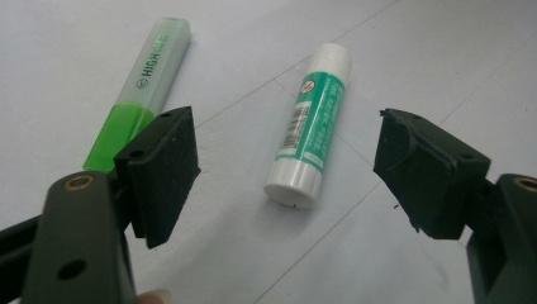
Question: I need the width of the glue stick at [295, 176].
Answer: 2.1 centimeters

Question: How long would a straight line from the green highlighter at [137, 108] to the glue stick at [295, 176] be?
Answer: 9.6 centimeters

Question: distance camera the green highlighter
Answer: 15.0 centimeters

